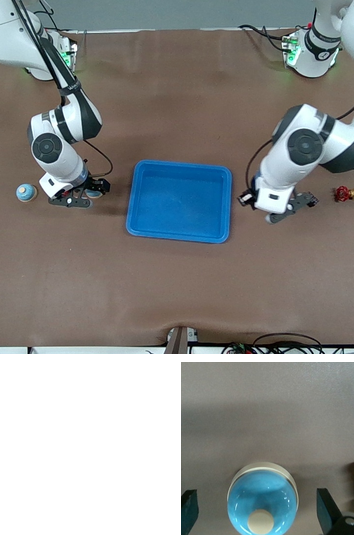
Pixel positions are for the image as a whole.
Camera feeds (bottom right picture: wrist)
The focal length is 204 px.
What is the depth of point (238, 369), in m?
0.175
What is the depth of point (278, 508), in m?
0.158
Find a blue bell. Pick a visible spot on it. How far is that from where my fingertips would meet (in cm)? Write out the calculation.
Where the fingertips would meet: pixel (256, 492), depth ≈ 16.4 cm
Blue bell: pixel (263, 502), depth ≈ 15.6 cm
Forward = object depth - fingertip depth = 15.6 - 16.4 = -0.8 cm
Right of the fingertips ≈ 0.5 cm
Down from the fingertips ≈ 0.5 cm
Straight-line distance = √(forward² + right² + down²) = √((-0.8)² + 0.5² + 0.5²) = 1.1 cm
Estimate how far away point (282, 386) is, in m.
0.177
